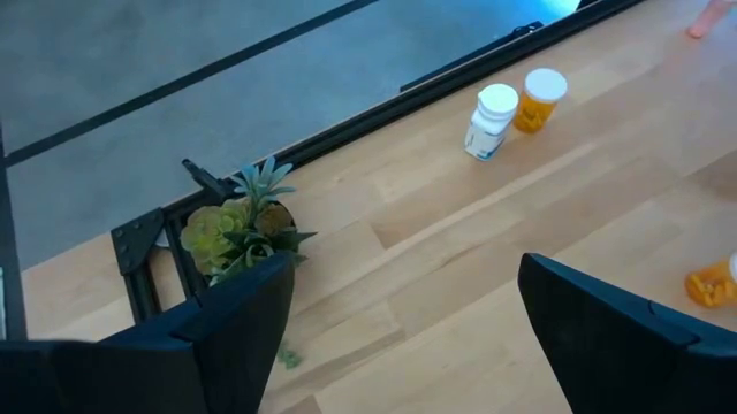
Operator: If a gripper meant to grasp the leftmost of the potted plant located at (236, 231) or the white cap located at (546, 84) in the image slipped onto the other one, which did it end up grasping?
A. the potted plant
B. the white cap
Robot: B.
Operator: To swap the orange bottle located at (712, 281) and the potted plant located at (236, 231), which way should someone at the camera slide the orange bottle located at (712, 281), left or right?
A. left
B. right
Robot: A.
Operator: If the camera were pointing due north, would the orange bottle located at (712, 281) be west or east of the white cap located at (546, 84)?
A. west
B. east
Robot: B.
Operator: If you swept your eyes up from the bottom edge of the picture, which of the white bottle located at (492, 116) or the orange bottle located at (712, 281) would you come to first?
A. the orange bottle
B. the white bottle
Robot: A.
